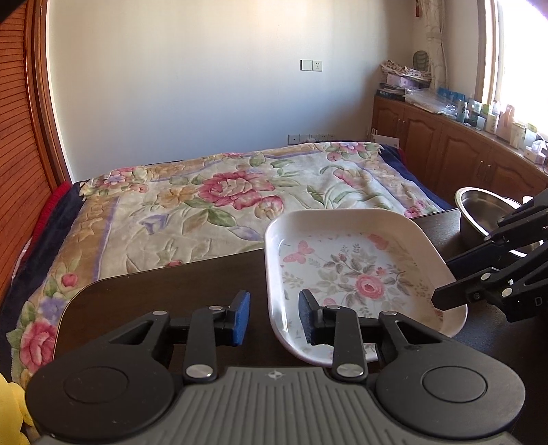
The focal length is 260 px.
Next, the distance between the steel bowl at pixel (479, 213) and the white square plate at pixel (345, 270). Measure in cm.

about 20.4cm

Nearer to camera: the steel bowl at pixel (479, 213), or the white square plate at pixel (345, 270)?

the white square plate

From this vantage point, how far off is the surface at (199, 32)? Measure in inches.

about 46.4in

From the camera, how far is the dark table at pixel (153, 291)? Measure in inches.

about 7.1in

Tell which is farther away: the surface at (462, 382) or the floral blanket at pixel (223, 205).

the floral blanket at pixel (223, 205)

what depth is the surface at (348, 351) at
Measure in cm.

about 6.8cm

